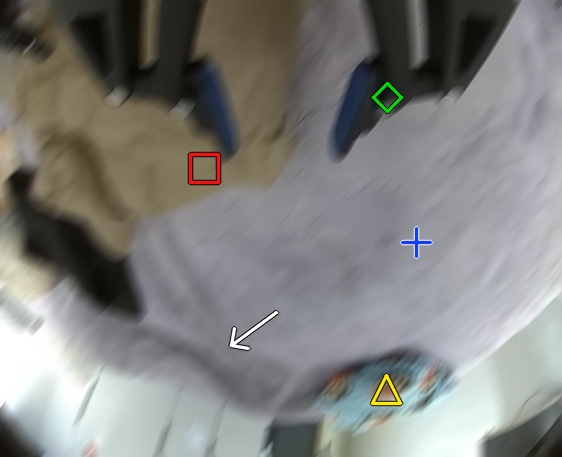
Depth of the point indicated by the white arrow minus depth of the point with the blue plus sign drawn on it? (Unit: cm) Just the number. 21.7
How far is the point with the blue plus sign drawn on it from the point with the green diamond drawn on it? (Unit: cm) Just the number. 17.2
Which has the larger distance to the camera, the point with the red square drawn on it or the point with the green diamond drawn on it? point with the red square drawn on it
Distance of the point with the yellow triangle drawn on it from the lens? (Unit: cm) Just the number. 31.8
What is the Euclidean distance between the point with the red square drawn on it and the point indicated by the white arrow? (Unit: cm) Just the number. 37.4
